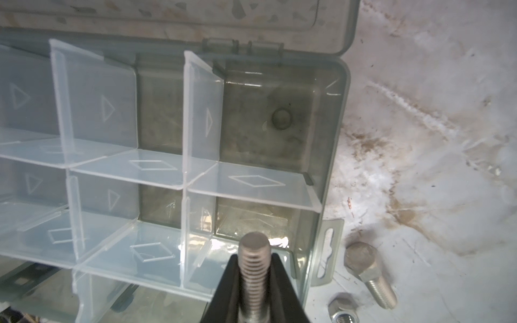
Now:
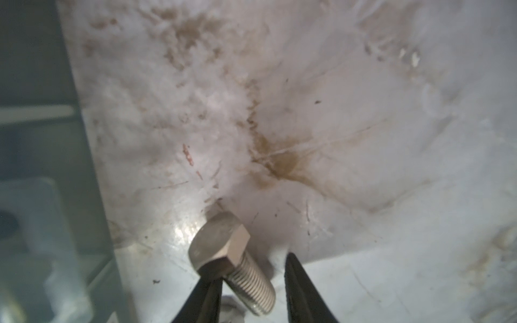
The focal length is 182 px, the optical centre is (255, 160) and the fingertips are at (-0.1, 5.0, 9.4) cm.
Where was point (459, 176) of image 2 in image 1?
out of view
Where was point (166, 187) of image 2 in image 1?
[331, 218]
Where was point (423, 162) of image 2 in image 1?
[500, 230]
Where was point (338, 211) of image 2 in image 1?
[436, 250]
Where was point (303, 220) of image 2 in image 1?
[411, 252]
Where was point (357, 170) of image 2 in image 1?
[453, 227]
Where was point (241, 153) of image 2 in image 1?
[381, 206]
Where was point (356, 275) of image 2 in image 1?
[443, 297]
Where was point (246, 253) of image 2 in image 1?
[379, 265]
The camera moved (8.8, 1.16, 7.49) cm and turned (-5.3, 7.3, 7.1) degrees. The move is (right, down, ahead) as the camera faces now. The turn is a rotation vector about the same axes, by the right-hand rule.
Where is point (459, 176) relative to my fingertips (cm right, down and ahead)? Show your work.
Same point in image 1: out of view, so can't triangulate
Depth: about 8.5 cm
Right of the camera = (x - centre x) * depth / focal length = (459 - 255) * 8.5 / 182 = 9.5 cm
Down from the camera = (y - centre y) * depth / focal length = (176 - 160) * 8.5 / 182 = 0.7 cm
Offset = (right, down, depth) - fingertips = (9.5, 0.7, 8.5) - (-0.1, 5.0, 9.4) = (9.6, -4.3, -0.9) cm
Between the fingers? no
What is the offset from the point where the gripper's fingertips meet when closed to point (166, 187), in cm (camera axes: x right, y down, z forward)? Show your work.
Same point in image 1: (331, 218)
Lens distortion: small
Corrected for the turn = (331, 218) rotated by (5.3, -7.3, -7.1) degrees = (309, 190)
Shift in x = 309 - 166 = 143 px
Pixels from centre = 309 - 255 = 54 px
Depth = (focal length * move right - pixels from centre * move ahead) / shift = (182 * 8.8 - 54 * 7.49) / 143 = (1601.6 - 404.46) / 143 = 1197.14 / 143 = 8.4 cm
Right of the camera = (x - centre x) * depth / focal length = (166 - 255) * 8.4 / 182 = -4.1 cm
Down from the camera = (y - centre y) * depth / focal length = (187 - 160) * 8.4 / 182 = 1.2 cm
Offset = (right, down, depth) - fingertips = (-4.1, 1.2, 8.4) - (-0.1, 5.0, 9.4) = (-4.0, -3.8, -1.0) cm
Between the fingers? no
